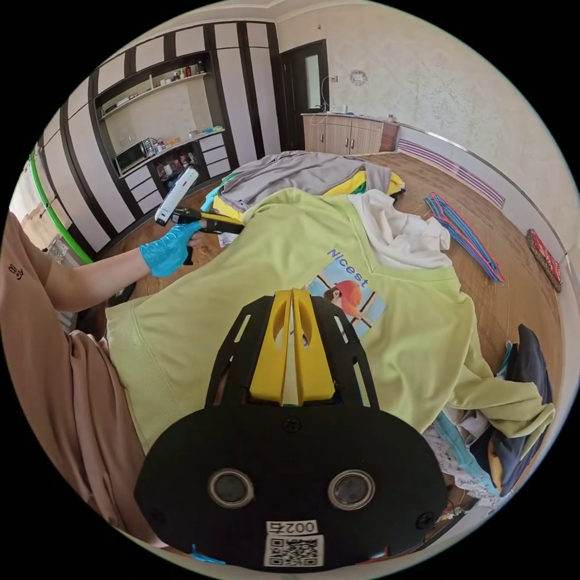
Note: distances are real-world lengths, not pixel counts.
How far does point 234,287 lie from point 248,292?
3.1 cm

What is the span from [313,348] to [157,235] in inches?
110.96

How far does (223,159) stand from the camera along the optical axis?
247.5 cm

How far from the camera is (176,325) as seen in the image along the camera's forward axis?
0.853ft

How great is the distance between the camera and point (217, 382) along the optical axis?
61 mm

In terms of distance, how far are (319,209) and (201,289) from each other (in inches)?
15.29

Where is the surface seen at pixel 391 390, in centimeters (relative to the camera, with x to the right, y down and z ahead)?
(17.2, 16.9, 23.1)

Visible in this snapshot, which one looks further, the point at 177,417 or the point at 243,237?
the point at 243,237

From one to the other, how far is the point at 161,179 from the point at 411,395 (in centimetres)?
379.3

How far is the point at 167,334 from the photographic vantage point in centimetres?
24.6

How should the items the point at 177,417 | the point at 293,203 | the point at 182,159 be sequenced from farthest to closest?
the point at 182,159
the point at 293,203
the point at 177,417

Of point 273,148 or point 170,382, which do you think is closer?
point 170,382

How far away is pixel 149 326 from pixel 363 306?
1.387 feet

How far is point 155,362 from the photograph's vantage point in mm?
214

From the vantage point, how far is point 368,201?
0.463 metres

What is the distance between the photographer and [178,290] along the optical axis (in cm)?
30.0

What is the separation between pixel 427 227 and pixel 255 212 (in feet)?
1.856

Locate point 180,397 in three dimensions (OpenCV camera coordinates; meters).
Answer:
(-0.178, 0.167, 0.204)

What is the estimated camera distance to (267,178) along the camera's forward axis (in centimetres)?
65.2

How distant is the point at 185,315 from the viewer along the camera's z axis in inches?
10.91

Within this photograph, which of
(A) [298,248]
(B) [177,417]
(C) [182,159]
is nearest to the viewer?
(B) [177,417]

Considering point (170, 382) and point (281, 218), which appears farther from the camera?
point (281, 218)

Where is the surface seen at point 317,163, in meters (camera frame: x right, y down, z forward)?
(0.141, -0.699, 0.752)
